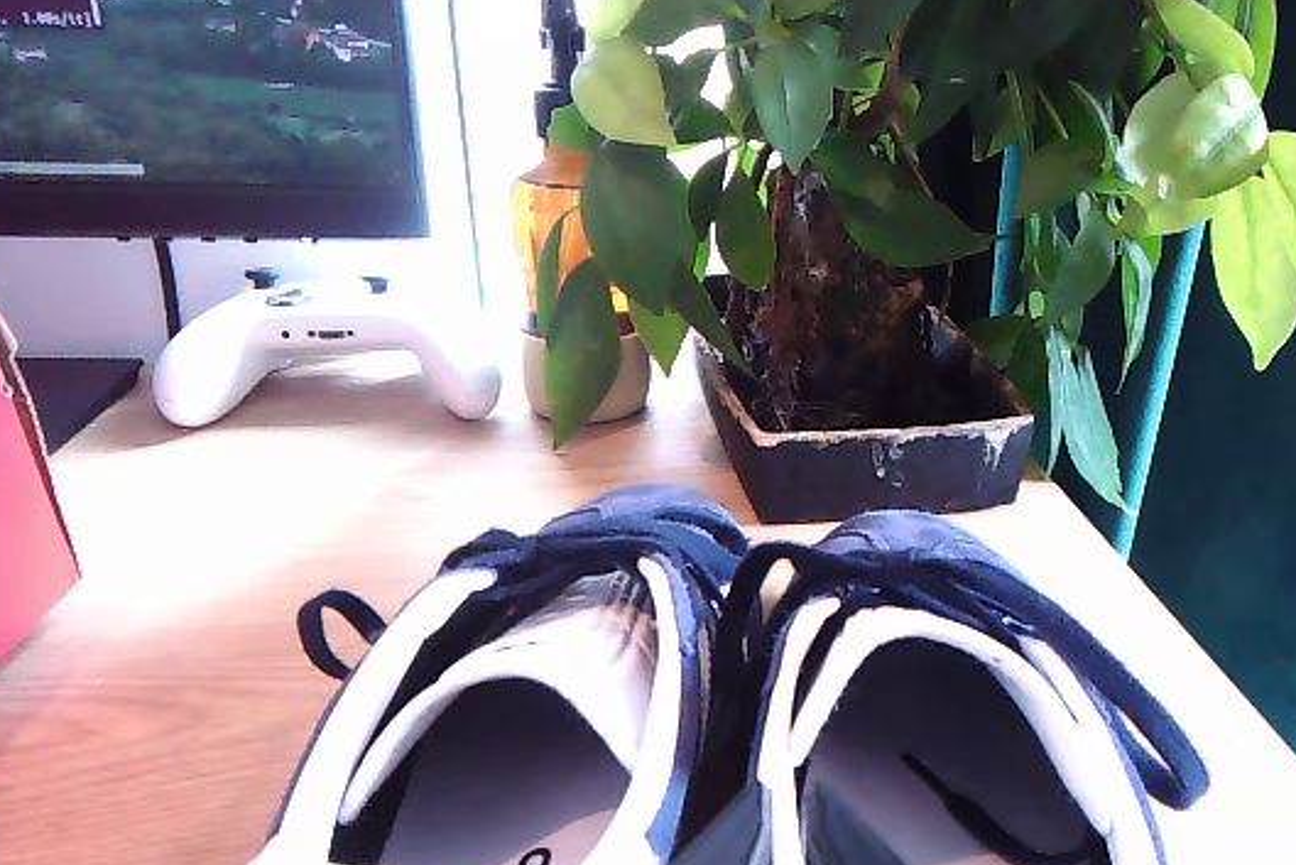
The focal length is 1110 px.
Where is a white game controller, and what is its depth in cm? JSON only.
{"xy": [273, 329], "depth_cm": 54.2}
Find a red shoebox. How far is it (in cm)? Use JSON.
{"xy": [23, 562], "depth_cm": 36.3}
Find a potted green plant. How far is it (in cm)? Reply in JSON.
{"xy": [1123, 91], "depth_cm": 41.1}
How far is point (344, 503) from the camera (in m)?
0.47
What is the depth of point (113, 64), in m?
0.38
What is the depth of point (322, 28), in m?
0.39
